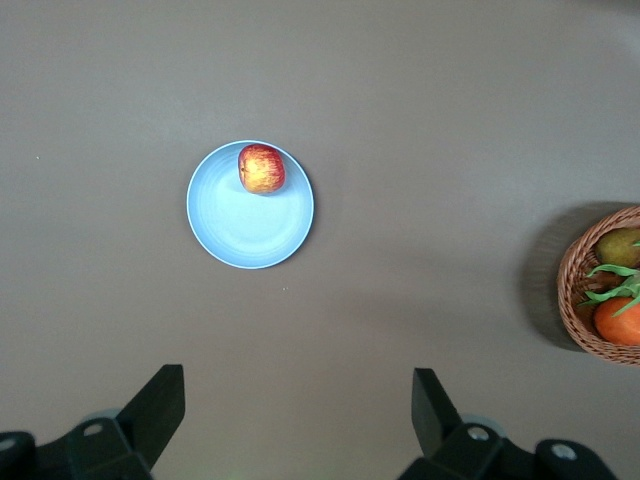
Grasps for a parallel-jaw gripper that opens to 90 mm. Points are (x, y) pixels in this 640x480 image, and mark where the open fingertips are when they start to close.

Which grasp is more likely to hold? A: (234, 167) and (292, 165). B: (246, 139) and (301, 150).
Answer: A

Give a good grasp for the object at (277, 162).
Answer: [[234, 169], [291, 168]]

